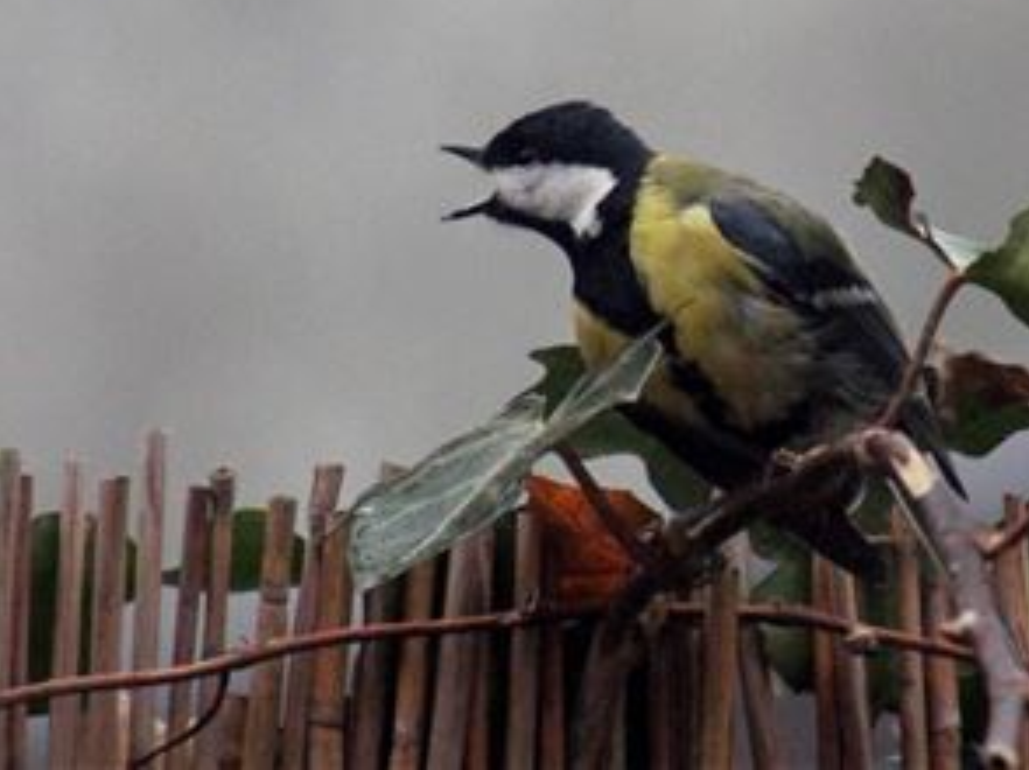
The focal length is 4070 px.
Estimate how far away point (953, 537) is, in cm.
60.7
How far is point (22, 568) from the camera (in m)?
0.73
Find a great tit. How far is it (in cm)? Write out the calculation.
Location: (708, 302)
Endpoints: (516, 120), (957, 488)
Span in the image = sqrt((957 - 516)**2 + (488 - 120)**2) = 574 px
Physical span ~ 12.0 cm
Depth = focal length * physical span / span in the image = 4070 * 12.0 / 574 = 85.1 cm
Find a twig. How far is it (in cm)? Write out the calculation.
Location: (922, 351)
Endpoints: (883, 425), (957, 271)
Span in the image = sqrt((957 - 883)**2 + (425 - 271)**2) = 171 px
Physical span ~ 2.8 cm
Depth = focal length * physical span / span in the image = 4070 * 2.8 / 171 = 66.6 cm
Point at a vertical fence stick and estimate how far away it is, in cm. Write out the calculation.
Location: (148, 589)
Endpoints: (138, 754), (155, 432)
Span in the image = sqrt((155 - 138)**2 + (754 - 432)**2) = 322 px
Physical span ~ 5.8 cm
Depth = focal length * physical span / span in the image = 4070 * 5.8 / 322 = 73.3 cm
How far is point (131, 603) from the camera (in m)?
0.74
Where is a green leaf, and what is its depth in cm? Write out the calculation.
Location: (481, 470)
Endpoints: (351, 561), (659, 344)
Span in the image = sqrt((659 - 351)**2 + (561 - 344)**2) = 377 px
Physical span ~ 6.5 cm
Depth = focal length * physical span / span in the image = 4070 * 6.5 / 377 = 70.2 cm
